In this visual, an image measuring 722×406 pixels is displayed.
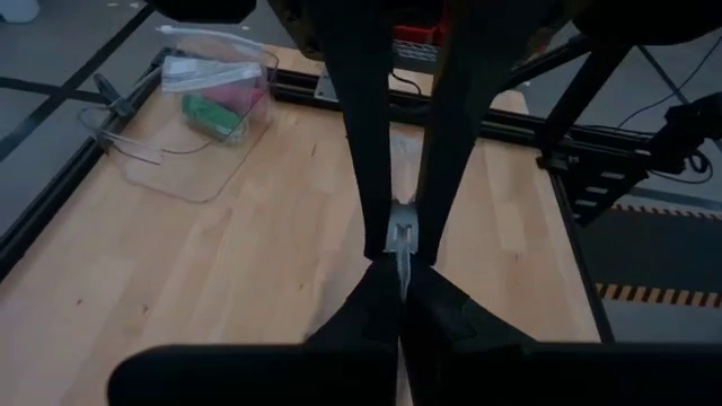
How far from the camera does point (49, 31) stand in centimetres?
208.2

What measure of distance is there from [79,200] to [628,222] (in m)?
2.067

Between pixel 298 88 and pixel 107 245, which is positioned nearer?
pixel 107 245

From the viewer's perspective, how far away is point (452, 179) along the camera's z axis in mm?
97

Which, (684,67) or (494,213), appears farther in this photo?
(684,67)

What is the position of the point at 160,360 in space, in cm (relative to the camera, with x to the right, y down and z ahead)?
(-1.9, 1.4, 3.4)

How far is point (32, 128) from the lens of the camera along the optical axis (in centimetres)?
161.7

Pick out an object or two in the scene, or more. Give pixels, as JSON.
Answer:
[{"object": "clear bag", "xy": [403, 262]}]

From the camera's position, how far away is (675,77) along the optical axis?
280.4 cm

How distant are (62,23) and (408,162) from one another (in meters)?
2.622

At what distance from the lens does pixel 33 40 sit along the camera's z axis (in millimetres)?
2009

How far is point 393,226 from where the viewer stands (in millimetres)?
103

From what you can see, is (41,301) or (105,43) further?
(105,43)

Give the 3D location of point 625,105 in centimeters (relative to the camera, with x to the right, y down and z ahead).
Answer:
(178.7, -69.0, 246.3)

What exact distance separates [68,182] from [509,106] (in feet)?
2.555

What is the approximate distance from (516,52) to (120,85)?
229.4 centimetres

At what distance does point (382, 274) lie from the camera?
0.086 m

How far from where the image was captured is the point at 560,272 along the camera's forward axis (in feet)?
1.737
